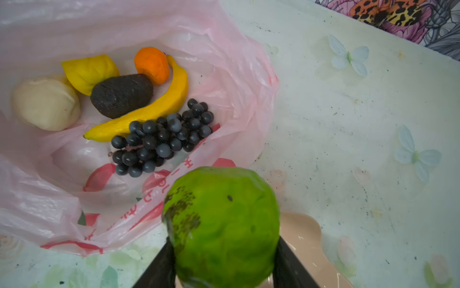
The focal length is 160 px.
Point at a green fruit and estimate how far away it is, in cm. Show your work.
Position in the image: (221, 210)
Opposite edges: (167, 227), (279, 227)
Apparent span = 279 - 167 = 112 px
True span ≈ 5.5 cm
Distance = focal length × true span / apparent span = 160 × 5.5 / 112 = 7.9 cm
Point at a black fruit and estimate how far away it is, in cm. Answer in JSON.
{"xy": [122, 94], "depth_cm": 23.2}
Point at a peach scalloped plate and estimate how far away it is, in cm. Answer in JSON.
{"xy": [301, 229], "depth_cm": 21.6}
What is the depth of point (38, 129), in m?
0.251
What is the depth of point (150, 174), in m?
0.261
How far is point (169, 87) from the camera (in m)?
0.272
